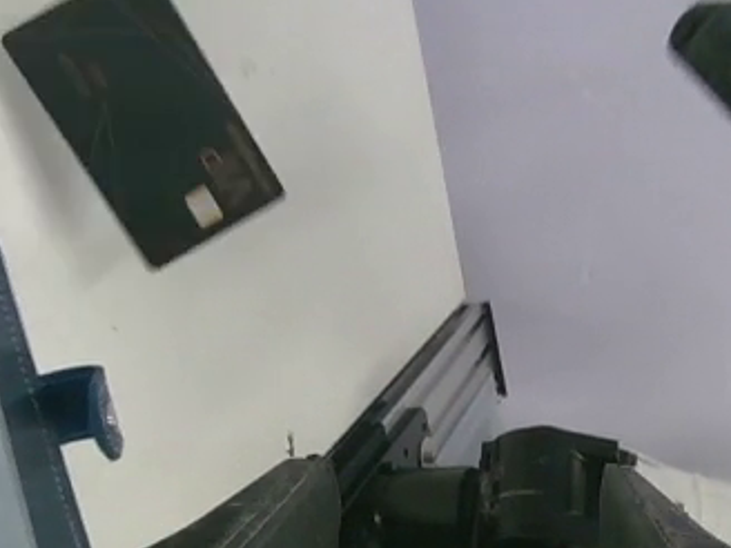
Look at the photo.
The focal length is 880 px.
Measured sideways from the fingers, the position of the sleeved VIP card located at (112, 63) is 4.9 inches to the left.
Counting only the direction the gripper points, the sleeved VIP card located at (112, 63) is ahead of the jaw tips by 7.1 inches.
